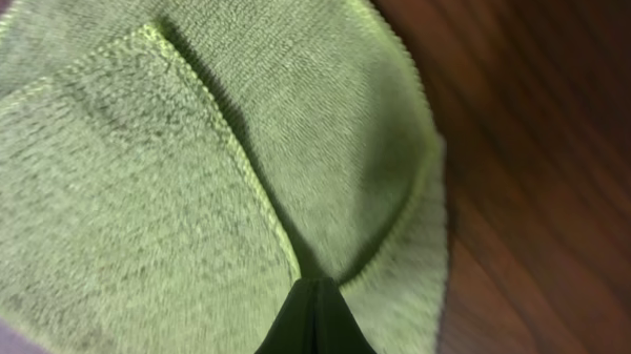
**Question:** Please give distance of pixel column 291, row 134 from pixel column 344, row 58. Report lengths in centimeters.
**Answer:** That's roughly 3.3 cm.

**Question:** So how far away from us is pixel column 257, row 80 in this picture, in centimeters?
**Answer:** Looks like 11.8 cm.

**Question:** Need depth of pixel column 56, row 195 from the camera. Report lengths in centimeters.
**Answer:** The camera is 12.6 cm from pixel column 56, row 195.

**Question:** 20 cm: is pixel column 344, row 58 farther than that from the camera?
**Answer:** no

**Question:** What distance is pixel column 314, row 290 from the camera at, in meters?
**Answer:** 0.084 m, roughly.

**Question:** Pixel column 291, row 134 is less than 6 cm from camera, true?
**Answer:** no

